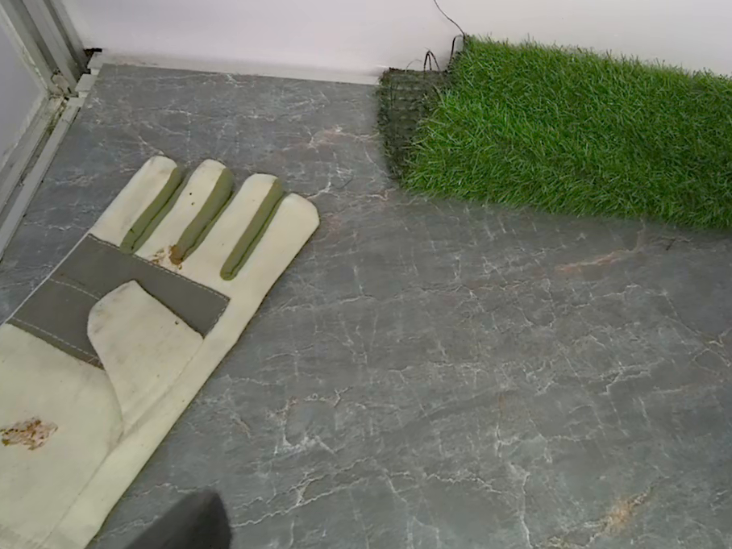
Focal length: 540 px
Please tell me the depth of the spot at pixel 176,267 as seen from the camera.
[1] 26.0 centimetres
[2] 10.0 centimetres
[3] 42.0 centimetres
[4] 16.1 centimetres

[3] 42.0 centimetres

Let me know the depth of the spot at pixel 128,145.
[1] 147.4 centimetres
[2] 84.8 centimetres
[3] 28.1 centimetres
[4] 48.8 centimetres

[4] 48.8 centimetres

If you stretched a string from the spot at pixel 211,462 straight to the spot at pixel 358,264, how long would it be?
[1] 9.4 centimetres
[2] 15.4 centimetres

[2] 15.4 centimetres

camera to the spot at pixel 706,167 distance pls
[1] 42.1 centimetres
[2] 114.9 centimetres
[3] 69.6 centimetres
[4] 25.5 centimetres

[1] 42.1 centimetres

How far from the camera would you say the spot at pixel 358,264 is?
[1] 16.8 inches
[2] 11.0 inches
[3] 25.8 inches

[1] 16.8 inches

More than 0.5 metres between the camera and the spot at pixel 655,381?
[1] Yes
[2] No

[2] No

